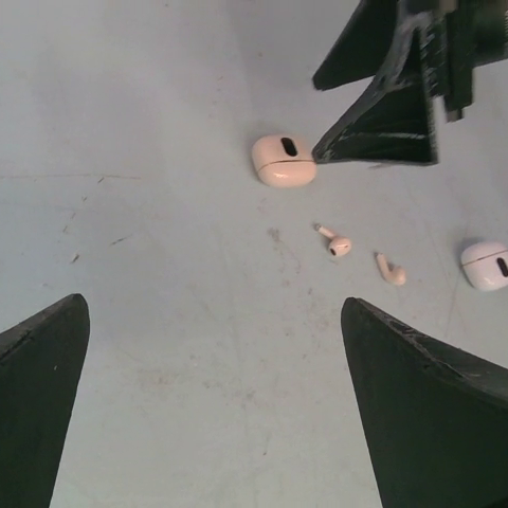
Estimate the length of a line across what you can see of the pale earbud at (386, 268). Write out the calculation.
Actual span: about 2.7 cm
Endpoints: (376, 262), (404, 281)
Span in pixels = sqrt((404 - 376)^2 + (281 - 262)^2) = 34 px
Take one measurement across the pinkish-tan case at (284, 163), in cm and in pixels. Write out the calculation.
Actual span: about 4.4 cm
Endpoints: (279, 134), (289, 186)
Span in pixels = sqrt((289 - 279)^2 + (186 - 134)^2) = 53 px
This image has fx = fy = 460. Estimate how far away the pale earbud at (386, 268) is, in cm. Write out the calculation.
Depth = focal length * actual span / span in pixels = 460 * 2.7 / 34 = 36.5 cm
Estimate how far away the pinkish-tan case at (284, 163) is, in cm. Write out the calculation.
Depth = focal length * actual span / span in pixels = 460 * 4.4 / 53 = 38.2 cm
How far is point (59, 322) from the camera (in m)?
0.12
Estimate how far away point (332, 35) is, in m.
0.49
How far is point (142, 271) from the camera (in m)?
0.31
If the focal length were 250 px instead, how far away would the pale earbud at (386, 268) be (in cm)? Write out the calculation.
Depth = focal length * actual span / span in pixels = 250 * 2.7 / 34 = 19.9 cm
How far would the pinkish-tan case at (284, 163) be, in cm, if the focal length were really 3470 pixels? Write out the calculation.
Depth = focal length * actual span / span in pixels = 3470 * 4.4 / 53 = 288.1 cm
